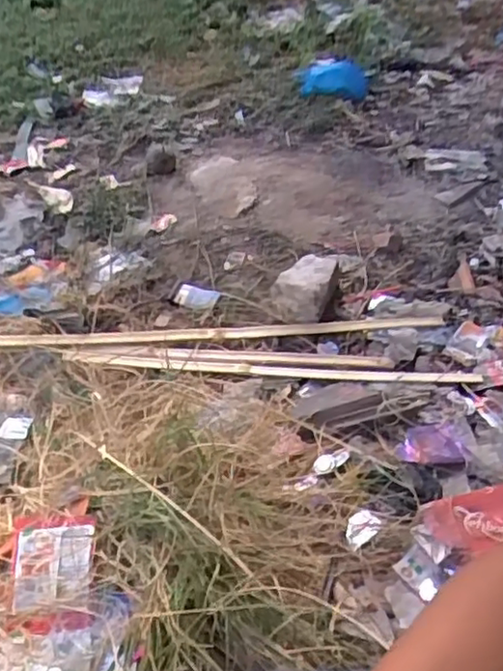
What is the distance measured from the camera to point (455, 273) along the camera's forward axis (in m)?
1.432

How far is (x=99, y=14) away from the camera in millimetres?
2303

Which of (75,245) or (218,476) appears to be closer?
(218,476)

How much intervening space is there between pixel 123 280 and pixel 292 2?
1415mm

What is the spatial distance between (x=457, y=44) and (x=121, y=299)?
158.3 cm

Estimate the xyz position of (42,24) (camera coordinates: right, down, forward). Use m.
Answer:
(-0.710, -1.059, 2.360)

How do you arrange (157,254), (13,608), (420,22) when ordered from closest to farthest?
1. (13,608)
2. (157,254)
3. (420,22)

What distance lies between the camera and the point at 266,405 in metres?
1.151

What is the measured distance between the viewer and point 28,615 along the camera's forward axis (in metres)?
0.831

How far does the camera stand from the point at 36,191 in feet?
5.239

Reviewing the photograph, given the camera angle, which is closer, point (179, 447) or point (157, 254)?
point (179, 447)

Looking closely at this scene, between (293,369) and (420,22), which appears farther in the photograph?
(420,22)

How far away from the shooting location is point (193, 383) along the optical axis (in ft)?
3.858

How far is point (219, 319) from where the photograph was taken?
4.268 feet

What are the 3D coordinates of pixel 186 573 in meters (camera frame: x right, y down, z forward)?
(-0.076, 0.280, 0.766)

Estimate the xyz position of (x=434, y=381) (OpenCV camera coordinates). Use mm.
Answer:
(335, 85, 1194)

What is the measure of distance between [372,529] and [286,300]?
512 millimetres

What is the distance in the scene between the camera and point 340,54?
2.115 metres

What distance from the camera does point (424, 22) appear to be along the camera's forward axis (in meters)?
2.272

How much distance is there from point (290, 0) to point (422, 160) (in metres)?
0.943

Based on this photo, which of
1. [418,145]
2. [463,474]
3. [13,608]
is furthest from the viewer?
[418,145]

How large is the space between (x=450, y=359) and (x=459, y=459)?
0.260 metres

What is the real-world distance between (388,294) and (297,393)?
0.354 m
